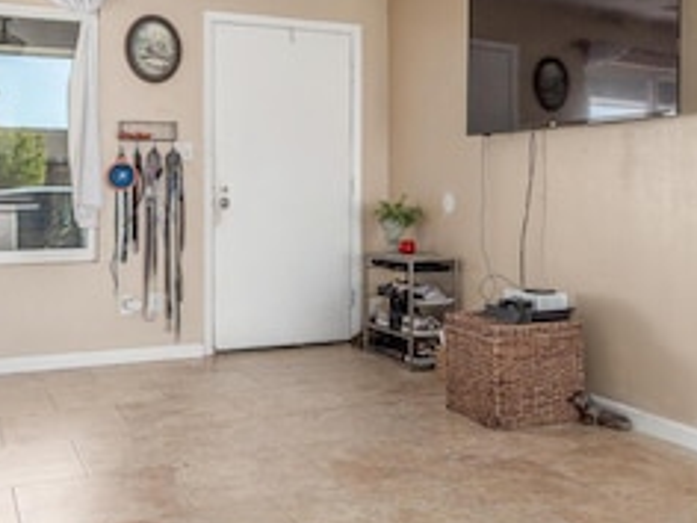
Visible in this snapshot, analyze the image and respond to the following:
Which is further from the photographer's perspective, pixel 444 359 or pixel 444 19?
pixel 444 19

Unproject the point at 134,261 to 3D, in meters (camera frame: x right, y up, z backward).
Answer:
(-1.28, 0.01, -5.51)

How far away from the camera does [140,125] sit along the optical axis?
5.46 metres

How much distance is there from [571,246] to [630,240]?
45 centimetres

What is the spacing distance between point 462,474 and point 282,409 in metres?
1.25

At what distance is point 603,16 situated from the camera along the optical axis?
372cm

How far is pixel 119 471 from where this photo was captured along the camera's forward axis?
3442mm

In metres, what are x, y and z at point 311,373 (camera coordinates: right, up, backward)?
(-0.20, -0.62, -5.14)

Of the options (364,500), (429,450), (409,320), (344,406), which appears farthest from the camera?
(409,320)

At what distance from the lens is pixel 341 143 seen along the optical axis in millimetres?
6035

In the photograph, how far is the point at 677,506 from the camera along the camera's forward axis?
2953 mm

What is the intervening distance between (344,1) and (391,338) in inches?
90.3

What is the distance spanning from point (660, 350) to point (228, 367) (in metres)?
2.57

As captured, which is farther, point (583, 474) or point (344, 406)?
point (344, 406)

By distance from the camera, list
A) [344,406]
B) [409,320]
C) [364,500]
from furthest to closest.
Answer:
[409,320], [344,406], [364,500]

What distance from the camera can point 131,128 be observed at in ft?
17.8

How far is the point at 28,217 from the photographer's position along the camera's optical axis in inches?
209

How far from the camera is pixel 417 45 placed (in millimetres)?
5748

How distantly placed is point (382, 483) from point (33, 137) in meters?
3.21

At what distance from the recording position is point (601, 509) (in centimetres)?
294

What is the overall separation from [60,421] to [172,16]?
260 centimetres

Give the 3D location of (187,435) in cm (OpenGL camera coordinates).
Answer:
(-67, -73, -391)

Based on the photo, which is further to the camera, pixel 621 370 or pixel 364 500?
pixel 621 370
